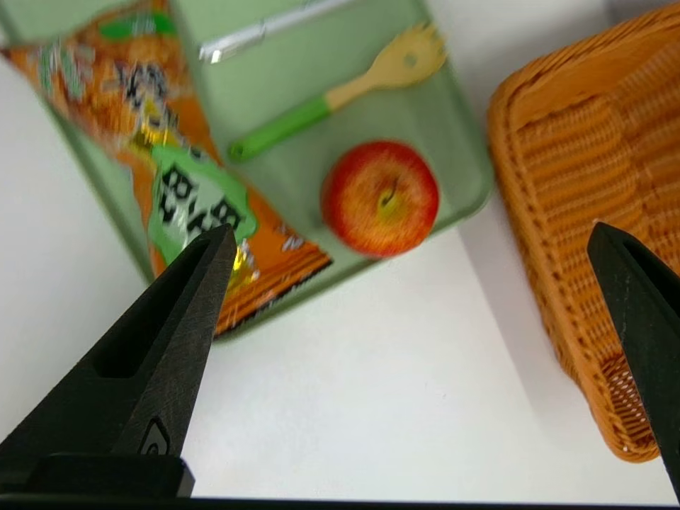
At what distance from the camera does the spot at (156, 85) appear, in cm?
27.3 cm
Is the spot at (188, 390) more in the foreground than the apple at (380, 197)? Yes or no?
yes
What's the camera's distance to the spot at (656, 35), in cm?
31.4 cm
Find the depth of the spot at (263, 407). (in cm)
34.5 cm
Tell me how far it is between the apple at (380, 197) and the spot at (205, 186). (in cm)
10.3 cm
